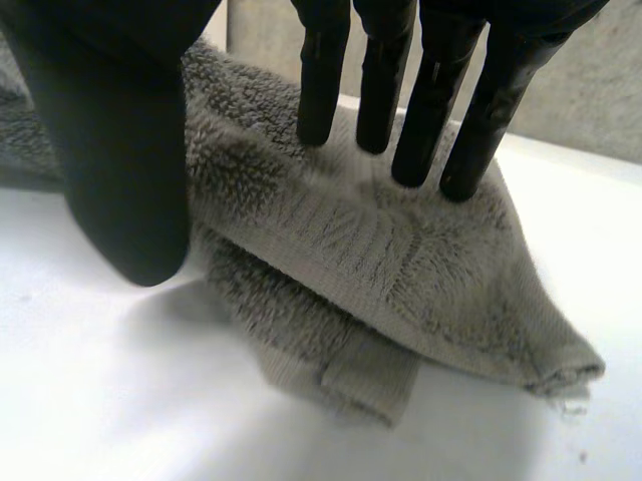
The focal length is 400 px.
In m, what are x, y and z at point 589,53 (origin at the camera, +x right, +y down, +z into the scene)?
(0.329, -0.223, 0.474)

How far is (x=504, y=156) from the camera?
473 mm

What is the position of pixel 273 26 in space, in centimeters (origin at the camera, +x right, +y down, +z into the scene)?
(-8.7, -41.6, 77.5)

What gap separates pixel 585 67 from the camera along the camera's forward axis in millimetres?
480

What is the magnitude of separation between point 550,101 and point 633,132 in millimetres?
101

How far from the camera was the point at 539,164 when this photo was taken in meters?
0.454

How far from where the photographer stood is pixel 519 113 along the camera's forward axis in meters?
0.539

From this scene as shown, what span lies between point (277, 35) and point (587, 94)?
551mm

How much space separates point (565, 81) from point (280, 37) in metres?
0.513

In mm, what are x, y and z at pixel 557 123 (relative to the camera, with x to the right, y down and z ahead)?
(315, -149, 514)

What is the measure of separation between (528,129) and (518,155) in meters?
0.091

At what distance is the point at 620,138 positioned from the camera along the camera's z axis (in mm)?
476

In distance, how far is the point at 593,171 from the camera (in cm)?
44.5

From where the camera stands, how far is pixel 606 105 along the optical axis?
1.564 feet

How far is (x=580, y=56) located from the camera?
1.573ft

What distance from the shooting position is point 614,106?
1.549 ft
